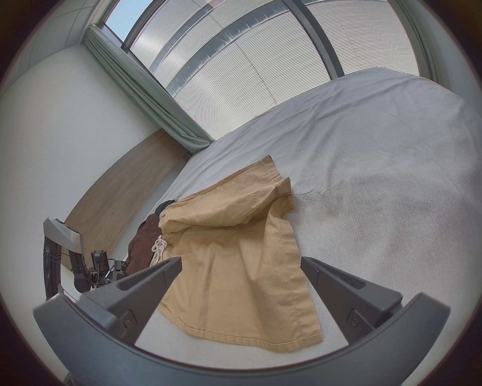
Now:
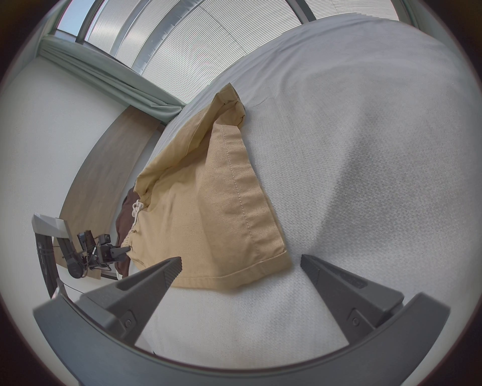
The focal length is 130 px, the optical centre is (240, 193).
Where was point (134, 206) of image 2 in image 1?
[157, 243]
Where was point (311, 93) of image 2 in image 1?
[354, 203]
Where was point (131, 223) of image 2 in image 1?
[150, 256]
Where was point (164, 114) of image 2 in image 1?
[192, 146]
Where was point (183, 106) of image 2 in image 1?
[211, 142]
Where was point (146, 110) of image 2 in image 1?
[176, 137]
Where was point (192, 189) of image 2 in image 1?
[234, 257]
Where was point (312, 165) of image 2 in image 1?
hidden
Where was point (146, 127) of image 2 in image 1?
[173, 153]
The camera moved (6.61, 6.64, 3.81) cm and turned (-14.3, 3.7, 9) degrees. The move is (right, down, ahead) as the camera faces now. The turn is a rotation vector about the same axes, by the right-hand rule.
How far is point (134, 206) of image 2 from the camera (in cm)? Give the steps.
Match in image 1: (157, 243)
Lens distortion: too large to triangulate
Depth ≈ 34.8 cm
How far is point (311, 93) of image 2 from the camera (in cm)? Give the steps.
Match in image 1: (354, 203)
Lens distortion: too large to triangulate
Depth ≈ 11.4 cm
